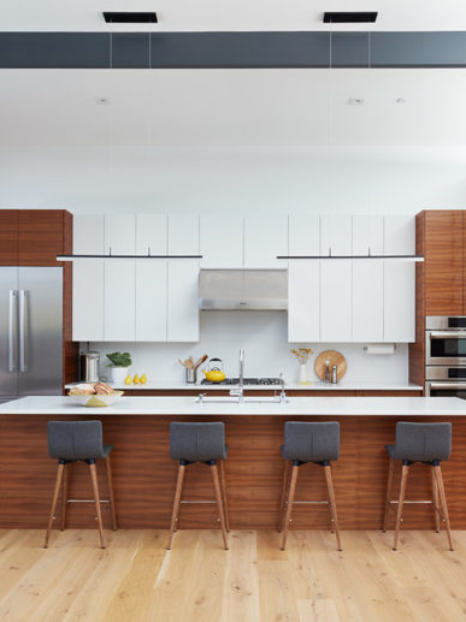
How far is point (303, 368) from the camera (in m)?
6.50
